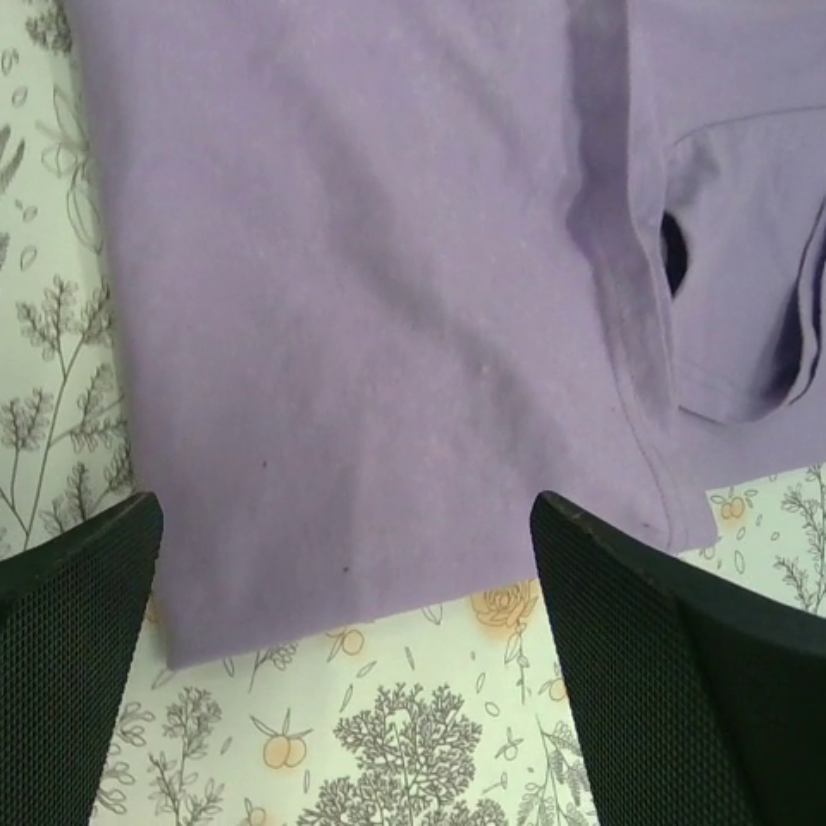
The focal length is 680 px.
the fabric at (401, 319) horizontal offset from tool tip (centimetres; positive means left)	-1.8
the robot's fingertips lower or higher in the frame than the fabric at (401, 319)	lower
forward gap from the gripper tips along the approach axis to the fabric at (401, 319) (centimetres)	9.1
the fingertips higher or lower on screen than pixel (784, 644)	higher
